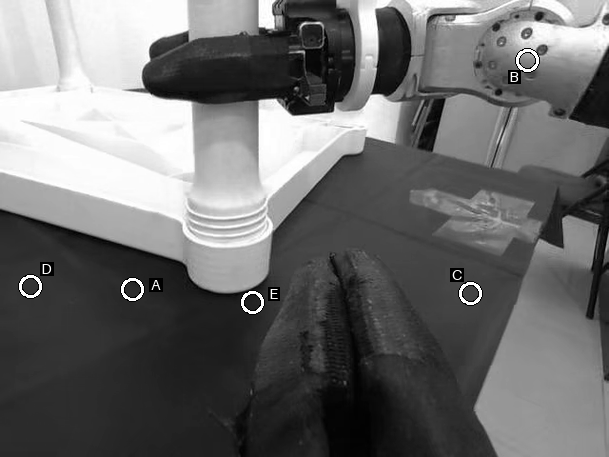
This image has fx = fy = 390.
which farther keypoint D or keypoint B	keypoint D
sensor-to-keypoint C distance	30 cm
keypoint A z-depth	27 cm
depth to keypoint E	26 cm
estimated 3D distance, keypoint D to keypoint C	32 cm
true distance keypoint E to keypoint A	8 cm
